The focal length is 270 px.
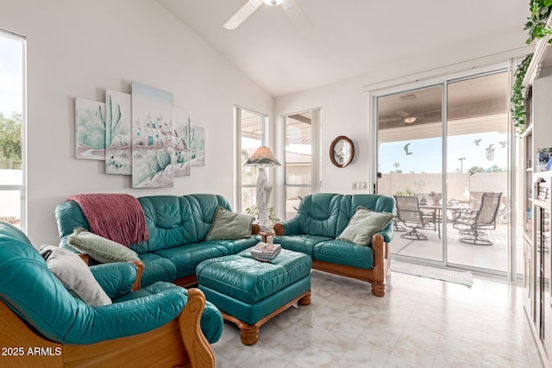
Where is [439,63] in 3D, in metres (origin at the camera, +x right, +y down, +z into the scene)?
(2.13, -1.57, 3.47)

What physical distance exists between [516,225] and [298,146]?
3.27 meters

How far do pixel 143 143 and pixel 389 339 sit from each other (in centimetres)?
312

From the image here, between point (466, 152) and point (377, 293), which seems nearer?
point (377, 293)

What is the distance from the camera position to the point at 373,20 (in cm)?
311

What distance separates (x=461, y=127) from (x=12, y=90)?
4.89 m

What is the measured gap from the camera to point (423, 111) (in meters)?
3.80

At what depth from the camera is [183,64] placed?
11.9 ft

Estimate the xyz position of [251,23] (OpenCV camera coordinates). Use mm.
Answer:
(-318, -2075, 3447)

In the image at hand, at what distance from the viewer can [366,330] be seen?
2047 mm

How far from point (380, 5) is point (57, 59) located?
333 cm

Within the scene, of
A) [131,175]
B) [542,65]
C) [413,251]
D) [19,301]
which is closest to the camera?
[19,301]

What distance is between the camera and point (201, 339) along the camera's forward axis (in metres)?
1.18

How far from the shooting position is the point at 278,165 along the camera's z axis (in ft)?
12.7

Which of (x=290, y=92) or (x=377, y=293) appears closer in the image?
(x=377, y=293)

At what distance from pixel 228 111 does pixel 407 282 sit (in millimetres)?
3473

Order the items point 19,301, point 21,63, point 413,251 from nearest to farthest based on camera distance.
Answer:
point 19,301
point 21,63
point 413,251

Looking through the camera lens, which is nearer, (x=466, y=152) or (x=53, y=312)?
(x=53, y=312)

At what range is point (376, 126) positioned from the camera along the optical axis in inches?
163

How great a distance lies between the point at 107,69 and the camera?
289cm

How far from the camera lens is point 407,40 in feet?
10.9

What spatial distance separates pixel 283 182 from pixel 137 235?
2982 mm

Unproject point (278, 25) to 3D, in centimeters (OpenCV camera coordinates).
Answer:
(3, -203, 341)
